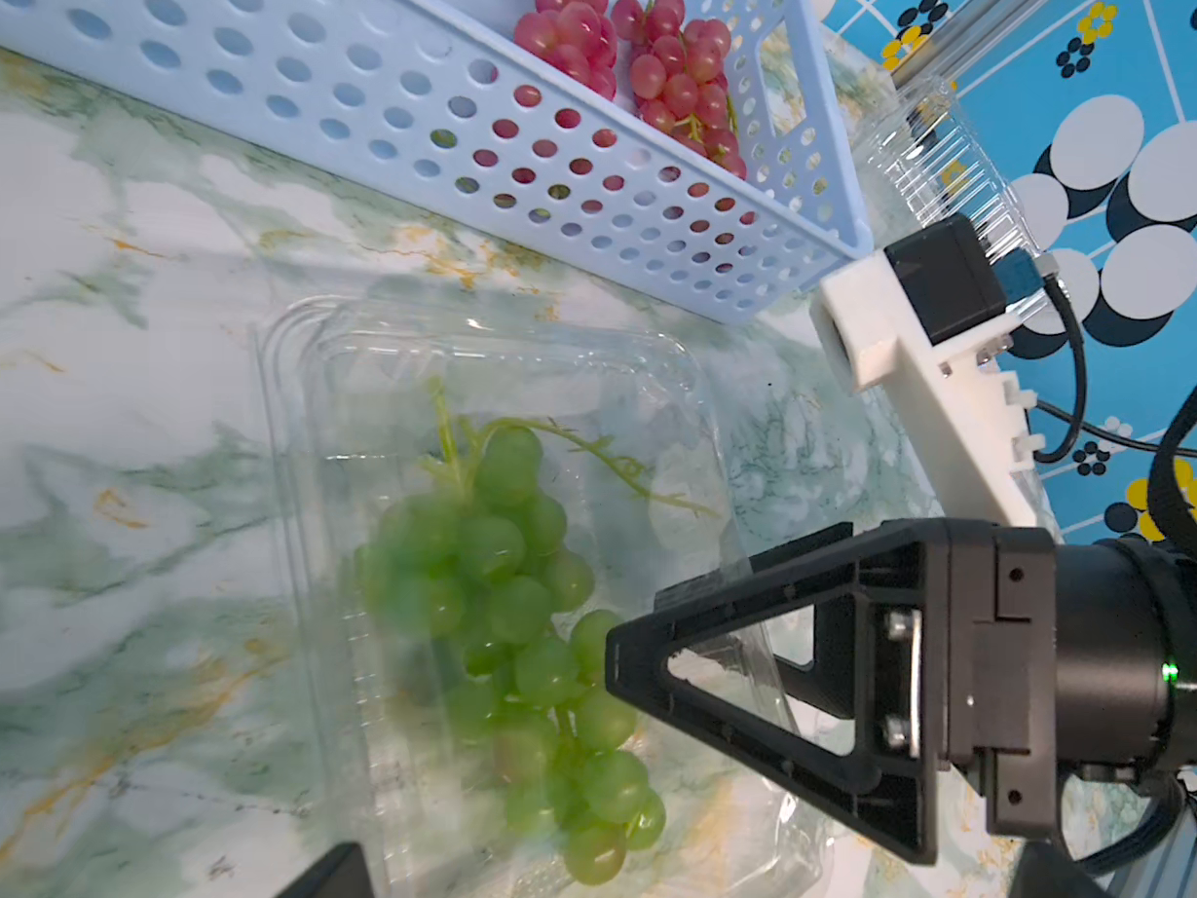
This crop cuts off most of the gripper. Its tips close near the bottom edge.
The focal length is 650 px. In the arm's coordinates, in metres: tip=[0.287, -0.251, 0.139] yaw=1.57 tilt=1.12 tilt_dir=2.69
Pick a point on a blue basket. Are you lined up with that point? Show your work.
Blue basket: at (365, 68)
Where the gripper would land if it went straight down: (374, 873)
Offset right in the picture ≈ -0.063 m
Offset up in the picture ≈ 0.200 m
Picture right, in the arm's axes = (cos(yaw), sin(yaw)) = (cos(1.57), sin(1.57)) = (0.001, 1.000)
Picture up, in the arm's axes = (-sin(yaw), cos(yaw)) = (-1.000, 0.001)
Move = offset right × picture right + offset up × picture up = -0.063 × (0.001, 1.000) + 0.200 × (-1.000, 0.001) = (-0.200, -0.063) m
Goal = tip + move = (0.287, -0.251) + (-0.200, -0.063) = (0.087, -0.314) m
Distance to move = √((-0.200)² + (-0.063)²) = 0.210 m
Lined up (within 0.02 m)? 0.210 ≥ 0.02, so no
